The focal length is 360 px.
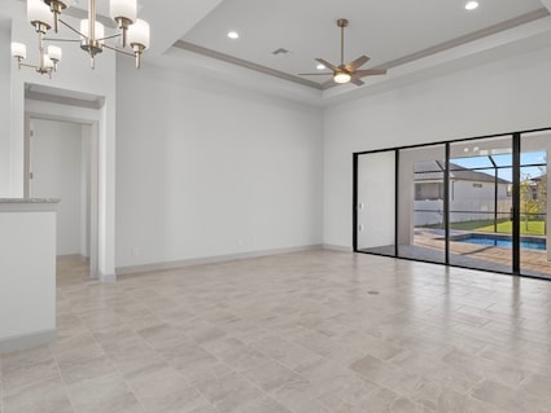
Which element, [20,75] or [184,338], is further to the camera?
[20,75]

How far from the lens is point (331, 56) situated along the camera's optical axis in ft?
21.0

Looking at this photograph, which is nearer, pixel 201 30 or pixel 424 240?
pixel 201 30

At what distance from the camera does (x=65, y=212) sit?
828 centimetres

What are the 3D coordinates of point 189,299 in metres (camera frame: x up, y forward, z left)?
(-1.19, 4.71, 1.06)

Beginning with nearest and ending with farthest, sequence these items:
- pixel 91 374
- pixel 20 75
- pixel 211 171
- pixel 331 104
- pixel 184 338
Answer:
pixel 91 374
pixel 184 338
pixel 20 75
pixel 211 171
pixel 331 104

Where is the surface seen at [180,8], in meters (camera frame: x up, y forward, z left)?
(2.46, 4.63, 1.14)

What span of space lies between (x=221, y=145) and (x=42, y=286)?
456cm

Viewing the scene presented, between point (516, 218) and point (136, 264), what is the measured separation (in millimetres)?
6494

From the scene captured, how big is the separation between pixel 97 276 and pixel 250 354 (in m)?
3.97

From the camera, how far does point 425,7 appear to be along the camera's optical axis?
457 cm

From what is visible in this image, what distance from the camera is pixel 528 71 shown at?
17.1 ft

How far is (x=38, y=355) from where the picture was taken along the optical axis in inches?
127

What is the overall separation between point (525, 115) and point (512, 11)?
164 cm

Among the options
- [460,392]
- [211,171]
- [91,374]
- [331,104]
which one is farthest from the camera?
[331,104]

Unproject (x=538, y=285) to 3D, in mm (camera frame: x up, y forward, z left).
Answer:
(-1165, 4763, -3882)

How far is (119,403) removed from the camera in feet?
7.92

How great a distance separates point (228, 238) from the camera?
7.53 meters

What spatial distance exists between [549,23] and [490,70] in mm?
1268

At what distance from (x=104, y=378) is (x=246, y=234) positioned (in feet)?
16.8

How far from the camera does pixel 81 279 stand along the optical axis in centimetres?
610

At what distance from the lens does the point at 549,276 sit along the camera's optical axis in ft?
17.2

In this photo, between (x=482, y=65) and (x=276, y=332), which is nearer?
(x=276, y=332)
